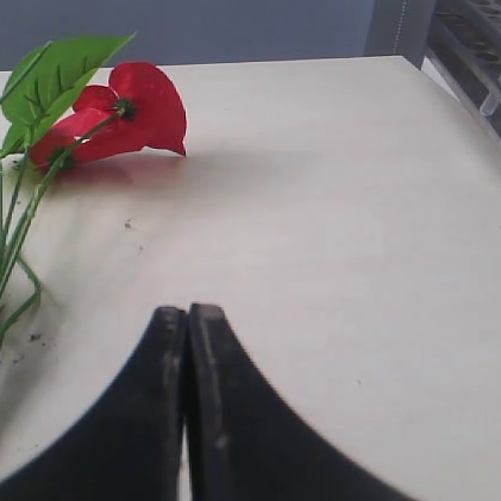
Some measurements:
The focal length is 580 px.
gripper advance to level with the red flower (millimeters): 369
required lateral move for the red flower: left
